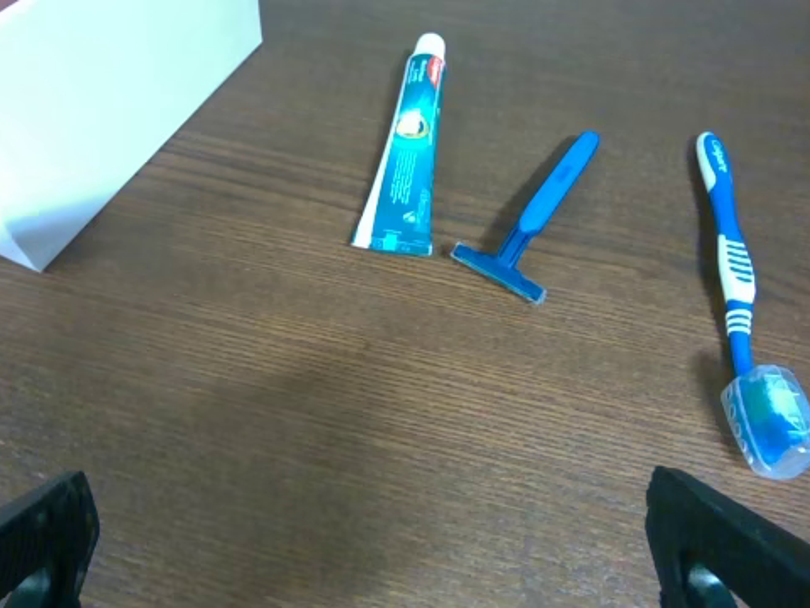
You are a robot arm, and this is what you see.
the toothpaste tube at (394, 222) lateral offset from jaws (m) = right 0.015
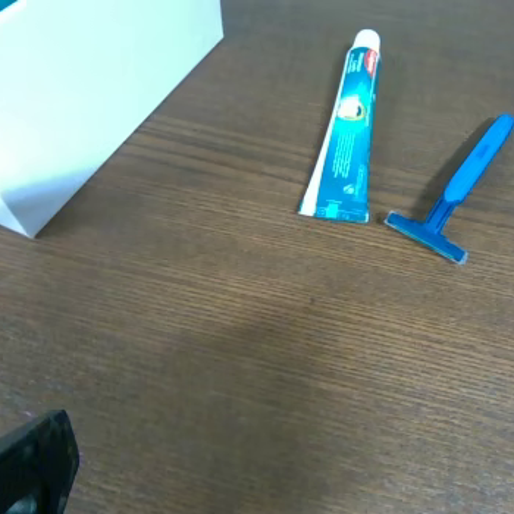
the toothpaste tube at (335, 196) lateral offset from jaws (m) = right 0.015
